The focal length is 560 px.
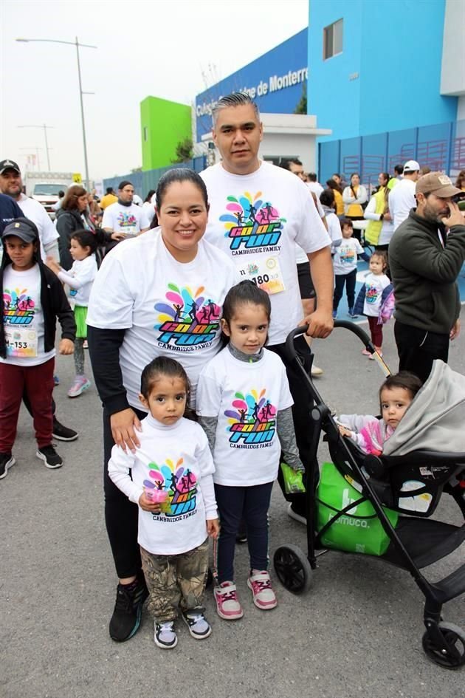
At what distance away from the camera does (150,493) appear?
2.23 m

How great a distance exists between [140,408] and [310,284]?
231cm

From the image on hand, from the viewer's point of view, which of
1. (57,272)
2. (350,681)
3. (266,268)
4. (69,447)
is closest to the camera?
(350,681)

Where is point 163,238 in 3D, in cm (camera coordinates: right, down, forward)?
(-28, -44, 226)

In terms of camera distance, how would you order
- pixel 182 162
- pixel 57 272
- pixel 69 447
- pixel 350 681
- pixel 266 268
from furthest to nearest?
pixel 182 162 > pixel 57 272 > pixel 69 447 > pixel 266 268 > pixel 350 681

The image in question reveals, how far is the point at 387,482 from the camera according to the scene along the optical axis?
2.38 metres

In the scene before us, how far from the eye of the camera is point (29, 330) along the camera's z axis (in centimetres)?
387

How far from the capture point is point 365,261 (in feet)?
42.6

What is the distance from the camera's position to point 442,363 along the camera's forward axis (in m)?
2.54

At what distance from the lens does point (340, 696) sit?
212 cm

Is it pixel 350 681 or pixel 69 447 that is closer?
pixel 350 681

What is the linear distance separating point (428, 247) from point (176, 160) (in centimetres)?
4107

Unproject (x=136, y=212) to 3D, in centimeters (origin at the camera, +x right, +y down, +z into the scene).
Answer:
(-145, -205, 845)

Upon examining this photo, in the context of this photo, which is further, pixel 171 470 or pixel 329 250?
pixel 329 250

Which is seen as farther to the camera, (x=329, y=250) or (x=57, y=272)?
(x=57, y=272)

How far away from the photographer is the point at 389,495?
2.37 m

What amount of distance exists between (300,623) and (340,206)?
1156 cm

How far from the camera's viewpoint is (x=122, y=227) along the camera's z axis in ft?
27.2

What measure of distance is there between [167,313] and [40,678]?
1531mm

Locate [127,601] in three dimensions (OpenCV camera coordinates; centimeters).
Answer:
(-47, 113, 250)

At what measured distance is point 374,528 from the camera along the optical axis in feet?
8.04

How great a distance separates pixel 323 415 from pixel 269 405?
262mm

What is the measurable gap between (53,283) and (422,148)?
16574mm
